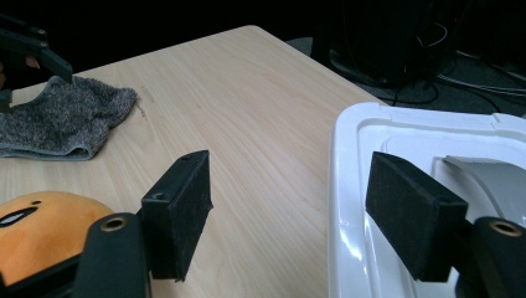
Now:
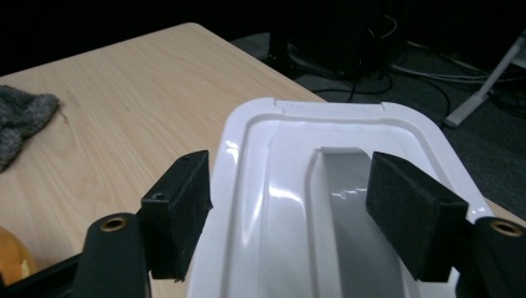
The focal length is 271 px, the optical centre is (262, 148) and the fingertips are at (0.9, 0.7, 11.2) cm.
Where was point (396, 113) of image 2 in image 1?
[513, 125]
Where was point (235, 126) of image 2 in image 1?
[345, 128]
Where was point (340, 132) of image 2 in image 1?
[453, 141]
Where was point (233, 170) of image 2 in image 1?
[356, 173]
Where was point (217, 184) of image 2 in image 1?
[342, 185]
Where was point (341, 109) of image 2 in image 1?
[450, 118]
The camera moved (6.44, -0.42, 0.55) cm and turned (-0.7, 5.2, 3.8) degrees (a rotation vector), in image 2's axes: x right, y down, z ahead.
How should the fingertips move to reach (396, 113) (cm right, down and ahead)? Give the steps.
Same point in image 1: (513, 125)
Lens distortion: small
Without the rotation = (513, 125) rotated by (0.7, -5.2, -3.8) degrees = (469, 109)
Shift in x = 469 − 396 = 73 px
Pixels from centre = 469 − 262 = 207 px
Depth = (focal length × move right − pixels from centre × move ahead) / shift = (271 × 6.44 − 207 × 0.55) / 73 = (1745.24 − 113.85) / 73 = 1631.39 / 73 = 22.3 cm
Right of the camera = (x − centre x) × depth / focal length = (396 − 262) × 22.3 / 271 = 11.0 cm
Down from the camera = (y − centre y) × depth / focal length = (113 − 148) × 22.3 / 271 = -2.9 cm
Offset = (right, down, depth) − fingertips = (11.0, -2.9, 22.3) − (0.9, 0.7, 11.2) = (10.1, -3.6, 11.1) cm
Between the fingers? no
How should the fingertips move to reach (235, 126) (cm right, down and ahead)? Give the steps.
Same point in image 1: (345, 128)
Lens distortion: small
Without the rotation = (345, 128) rotated by (0.7, -5.2, -3.8) degrees = (317, 121)
Shift in x = 317 − 235 = 82 px
Pixels from centre = 317 − 262 = 55 px
Depth = (focal length × move right − pixels from centre × move ahead) / shift = (271 × 6.44 − 55 × 0.55) / 82 = (1745.24 − 30.25) / 82 = 1714.99 / 82 = 20.9 cm
Right of the camera = (x − centre x) × depth / focal length = (235 − 262) × 20.9 / 271 = -2.1 cm
Down from the camera = (y − centre y) × depth / focal length = (126 − 148) × 20.9 / 271 = -1.7 cm
Offset = (right, down, depth) − fingertips = (-2.1, -1.7, 20.9) − (0.9, 0.7, 11.2) = (-3.0, -2.4, 9.7) cm
Between the fingers? no
